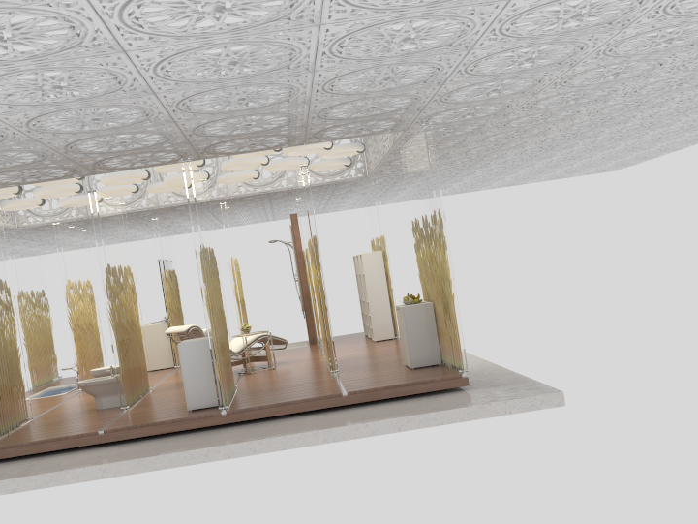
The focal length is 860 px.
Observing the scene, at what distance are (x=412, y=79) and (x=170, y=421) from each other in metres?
4.13

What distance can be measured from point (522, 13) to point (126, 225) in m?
7.15

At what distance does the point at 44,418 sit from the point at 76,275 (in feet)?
12.3

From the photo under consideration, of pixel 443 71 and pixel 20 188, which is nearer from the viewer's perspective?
pixel 443 71

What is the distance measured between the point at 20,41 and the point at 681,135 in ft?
45.3

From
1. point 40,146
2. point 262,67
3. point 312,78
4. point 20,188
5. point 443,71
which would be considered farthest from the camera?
point 20,188

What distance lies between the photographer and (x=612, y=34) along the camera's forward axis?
23.0 feet

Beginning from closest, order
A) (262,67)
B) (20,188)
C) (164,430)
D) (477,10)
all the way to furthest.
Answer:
(477,10) → (262,67) → (164,430) → (20,188)

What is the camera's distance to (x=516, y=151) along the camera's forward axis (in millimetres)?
14592

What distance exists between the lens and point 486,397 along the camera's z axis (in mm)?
8217

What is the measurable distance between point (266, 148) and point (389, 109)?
6.19 feet

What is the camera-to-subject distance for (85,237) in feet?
47.8

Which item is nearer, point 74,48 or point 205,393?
point 74,48

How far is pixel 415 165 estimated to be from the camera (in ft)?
31.8

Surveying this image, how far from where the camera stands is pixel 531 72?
26.3 feet

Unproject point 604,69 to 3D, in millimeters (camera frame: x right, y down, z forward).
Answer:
(2472, -1863, 8434)

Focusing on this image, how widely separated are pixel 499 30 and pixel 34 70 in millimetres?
3240

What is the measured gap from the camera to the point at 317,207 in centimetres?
2017

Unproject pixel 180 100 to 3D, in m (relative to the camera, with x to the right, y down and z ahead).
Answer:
(-1.36, -1.31, 6.94)

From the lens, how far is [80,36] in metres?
4.94

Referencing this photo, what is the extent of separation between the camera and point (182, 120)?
25.5 ft

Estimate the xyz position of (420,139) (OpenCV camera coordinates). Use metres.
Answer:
(0.76, -1.29, 9.15)
